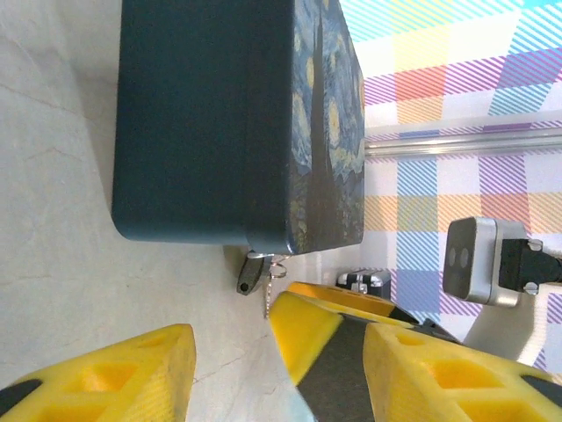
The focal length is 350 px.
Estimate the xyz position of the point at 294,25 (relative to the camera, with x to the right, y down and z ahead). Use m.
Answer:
(0.006, -0.059, 0.109)

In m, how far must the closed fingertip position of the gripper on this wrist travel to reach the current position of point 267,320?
0.194

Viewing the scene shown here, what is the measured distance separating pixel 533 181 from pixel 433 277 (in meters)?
0.297

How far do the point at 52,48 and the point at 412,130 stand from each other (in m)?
0.798

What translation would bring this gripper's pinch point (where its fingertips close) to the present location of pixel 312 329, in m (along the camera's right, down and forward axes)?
(0.014, 0.013, 0.049)

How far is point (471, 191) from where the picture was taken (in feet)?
2.538

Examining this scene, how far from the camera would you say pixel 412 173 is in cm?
83.3

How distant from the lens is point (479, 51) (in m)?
0.558

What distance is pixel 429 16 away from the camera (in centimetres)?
50.3

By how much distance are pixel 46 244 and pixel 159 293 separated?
0.061 m

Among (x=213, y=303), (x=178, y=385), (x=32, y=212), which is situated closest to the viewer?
(x=178, y=385)

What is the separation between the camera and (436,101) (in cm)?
69.0

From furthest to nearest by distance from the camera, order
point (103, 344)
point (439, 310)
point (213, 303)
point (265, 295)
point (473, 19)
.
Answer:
point (439, 310) → point (473, 19) → point (265, 295) → point (213, 303) → point (103, 344)

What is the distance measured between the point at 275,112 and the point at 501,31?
23.12 inches

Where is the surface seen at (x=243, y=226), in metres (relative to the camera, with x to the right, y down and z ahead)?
(-0.010, 0.005, 0.110)

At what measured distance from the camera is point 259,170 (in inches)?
4.24

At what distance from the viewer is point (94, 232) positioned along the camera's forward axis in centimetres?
12.8

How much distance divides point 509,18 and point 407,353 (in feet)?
2.007

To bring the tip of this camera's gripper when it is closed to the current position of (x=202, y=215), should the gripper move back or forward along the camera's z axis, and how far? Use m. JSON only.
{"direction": "forward", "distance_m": 0.023}

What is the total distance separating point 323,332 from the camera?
0.137 meters

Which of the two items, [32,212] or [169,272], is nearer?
[32,212]

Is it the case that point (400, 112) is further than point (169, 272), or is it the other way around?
point (400, 112)

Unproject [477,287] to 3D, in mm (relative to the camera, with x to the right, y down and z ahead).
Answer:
(95, 35, 161)

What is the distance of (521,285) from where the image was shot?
0.504 ft

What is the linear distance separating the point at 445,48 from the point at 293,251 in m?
0.594

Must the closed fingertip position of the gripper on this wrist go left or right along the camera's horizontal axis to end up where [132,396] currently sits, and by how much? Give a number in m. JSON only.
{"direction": "left", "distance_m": 0.026}

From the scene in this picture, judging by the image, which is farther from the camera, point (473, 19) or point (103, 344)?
point (473, 19)
